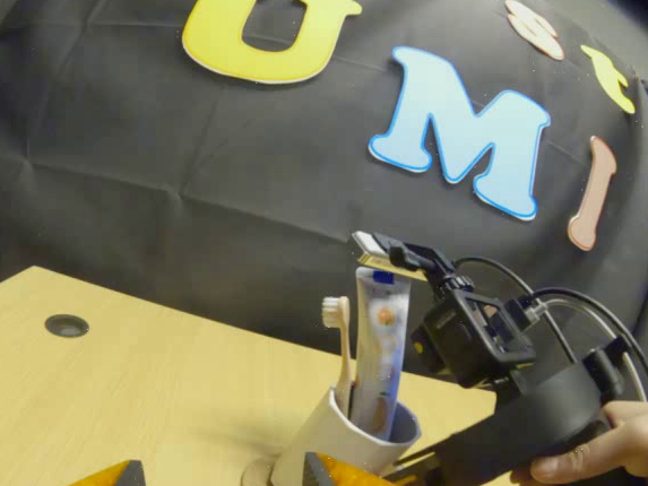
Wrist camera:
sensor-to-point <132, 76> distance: 63 cm
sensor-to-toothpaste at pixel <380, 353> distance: 26 cm
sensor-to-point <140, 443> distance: 26 cm
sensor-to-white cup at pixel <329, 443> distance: 24 cm
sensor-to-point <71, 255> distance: 65 cm
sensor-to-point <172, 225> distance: 70 cm
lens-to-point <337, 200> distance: 76 cm
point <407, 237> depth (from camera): 79 cm
